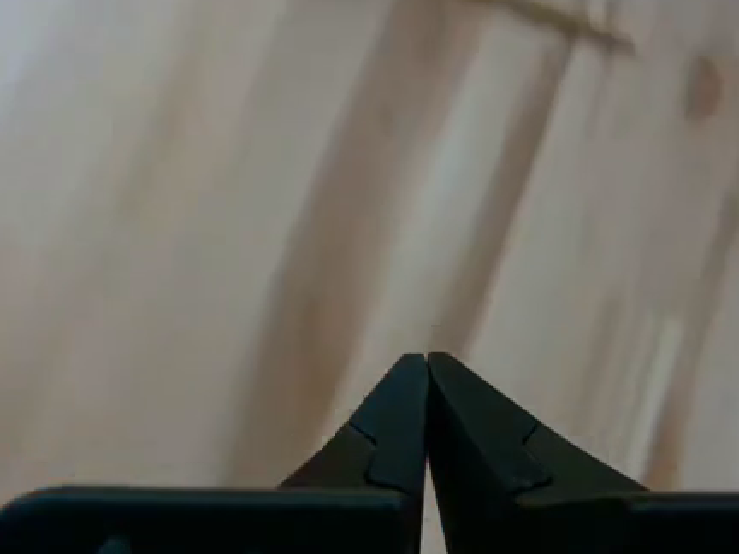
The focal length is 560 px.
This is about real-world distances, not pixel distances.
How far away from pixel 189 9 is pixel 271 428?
0.599ft

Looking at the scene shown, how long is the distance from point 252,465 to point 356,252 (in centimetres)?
9.5

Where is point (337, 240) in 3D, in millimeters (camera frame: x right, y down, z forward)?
(-13, -15, 233)

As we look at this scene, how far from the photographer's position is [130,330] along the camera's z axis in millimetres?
222

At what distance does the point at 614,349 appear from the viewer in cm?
23.5

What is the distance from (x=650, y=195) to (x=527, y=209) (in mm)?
58

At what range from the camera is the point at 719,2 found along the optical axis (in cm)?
26.3

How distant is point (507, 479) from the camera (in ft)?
0.20

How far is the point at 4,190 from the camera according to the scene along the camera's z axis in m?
0.23

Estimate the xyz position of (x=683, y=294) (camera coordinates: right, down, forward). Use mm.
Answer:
(139, 8, 241)

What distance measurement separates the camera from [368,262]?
0.764 ft

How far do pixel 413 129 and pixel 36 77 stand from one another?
0.523 ft

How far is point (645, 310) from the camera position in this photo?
0.784 feet

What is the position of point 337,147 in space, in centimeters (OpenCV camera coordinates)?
(-1.4, -5.5, 23.9)

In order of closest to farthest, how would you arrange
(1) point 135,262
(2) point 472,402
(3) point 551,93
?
1. (2) point 472,402
2. (1) point 135,262
3. (3) point 551,93

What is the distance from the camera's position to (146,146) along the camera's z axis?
233 mm

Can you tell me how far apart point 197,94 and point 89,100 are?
44 millimetres

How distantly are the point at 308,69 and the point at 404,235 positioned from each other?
8.4 centimetres

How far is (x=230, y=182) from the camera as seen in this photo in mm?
233

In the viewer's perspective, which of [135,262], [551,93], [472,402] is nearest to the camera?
[472,402]

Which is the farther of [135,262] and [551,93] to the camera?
[551,93]
